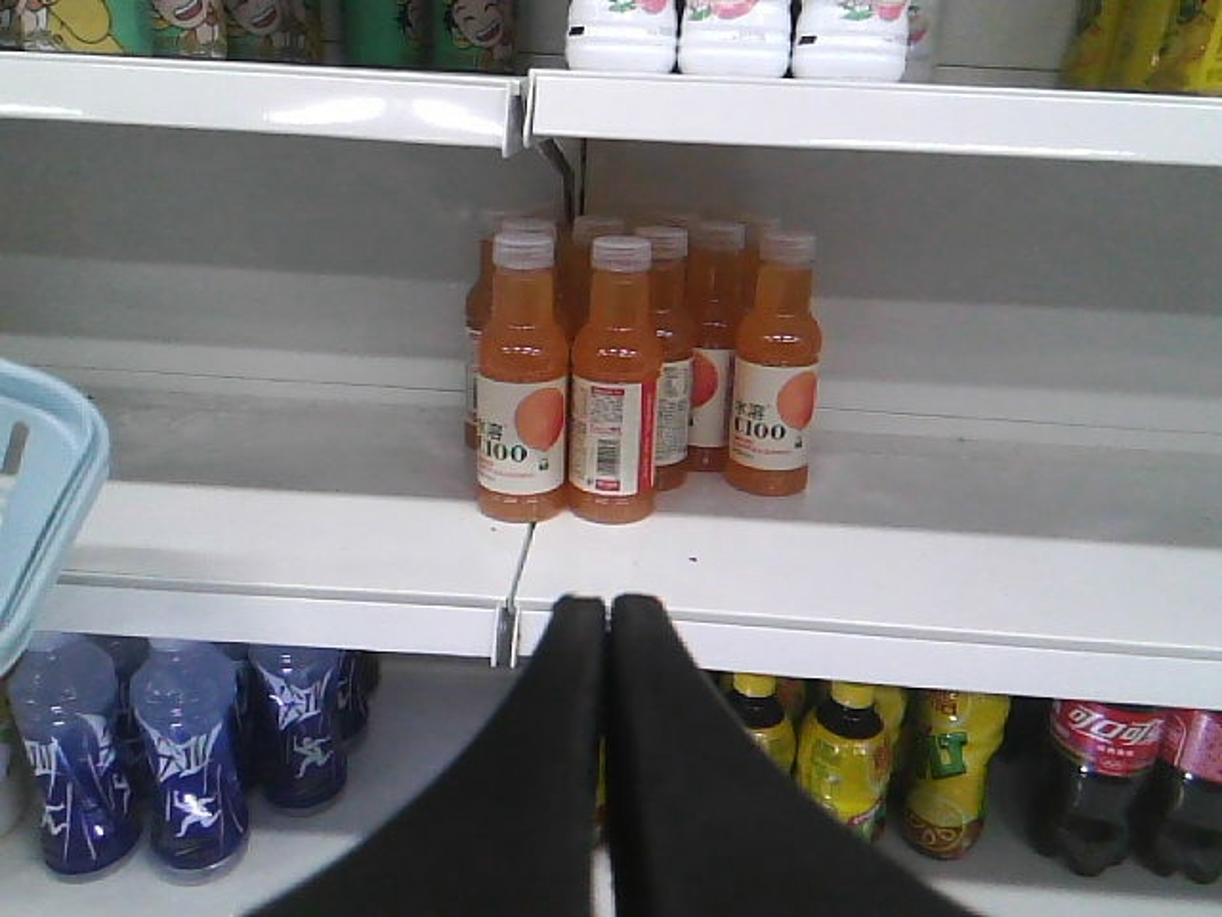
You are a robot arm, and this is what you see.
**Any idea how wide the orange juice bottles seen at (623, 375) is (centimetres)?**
5.8cm

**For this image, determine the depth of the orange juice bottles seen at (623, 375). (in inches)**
The depth is 24.9in.

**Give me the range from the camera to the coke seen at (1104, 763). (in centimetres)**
It's roughly 72.7cm from the lens.

